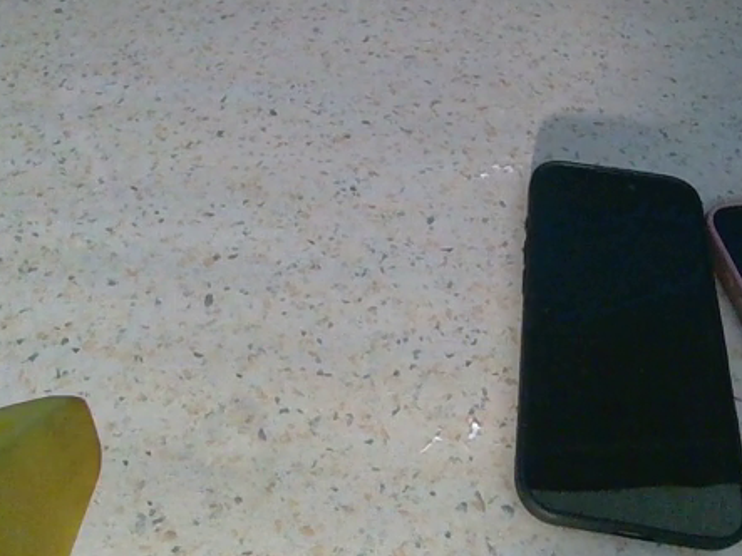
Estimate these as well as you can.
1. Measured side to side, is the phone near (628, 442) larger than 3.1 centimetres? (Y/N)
Y.
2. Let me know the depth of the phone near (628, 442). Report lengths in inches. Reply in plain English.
The phone near (628, 442) lies at roughly 8.4 inches from the camera.
